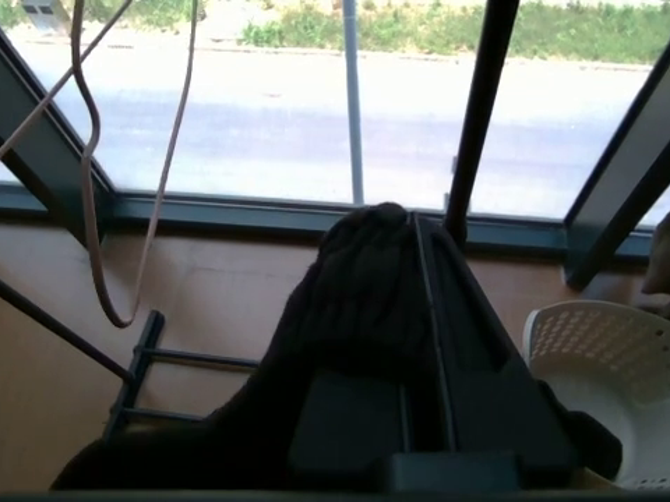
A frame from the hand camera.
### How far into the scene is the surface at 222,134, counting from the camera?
Around 130.8 centimetres.

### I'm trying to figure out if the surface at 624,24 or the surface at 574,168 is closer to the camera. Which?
The surface at 624,24 is nearer the lens.

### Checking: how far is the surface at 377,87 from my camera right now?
The camera is 109.2 centimetres from the surface at 377,87.

